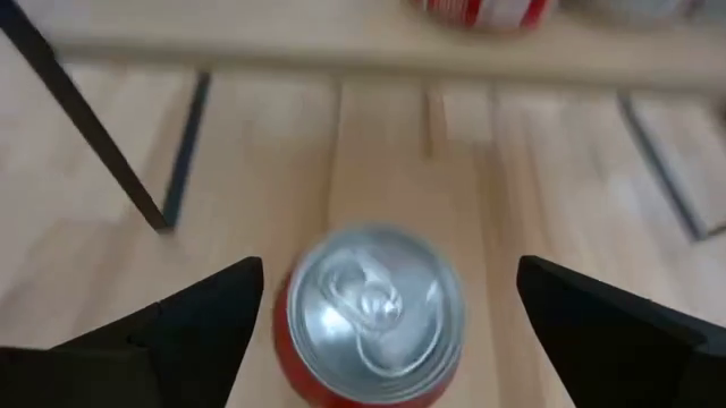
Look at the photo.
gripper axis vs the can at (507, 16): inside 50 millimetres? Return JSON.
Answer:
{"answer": false}
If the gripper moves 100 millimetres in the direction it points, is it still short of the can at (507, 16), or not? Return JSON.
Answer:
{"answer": false}
